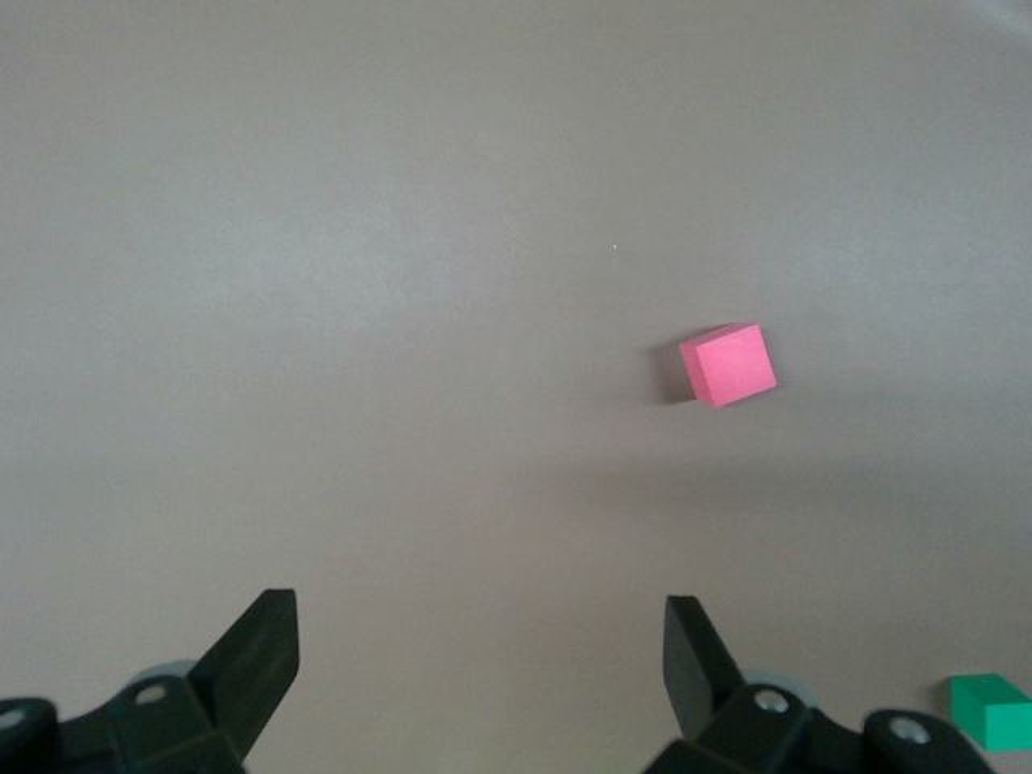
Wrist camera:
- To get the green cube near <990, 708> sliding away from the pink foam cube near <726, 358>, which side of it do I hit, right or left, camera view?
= left
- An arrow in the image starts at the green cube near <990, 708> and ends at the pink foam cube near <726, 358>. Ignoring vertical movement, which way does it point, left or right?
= left
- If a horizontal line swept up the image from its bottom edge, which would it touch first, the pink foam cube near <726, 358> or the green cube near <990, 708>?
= the green cube
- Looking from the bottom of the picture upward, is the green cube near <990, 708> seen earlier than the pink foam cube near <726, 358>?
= yes
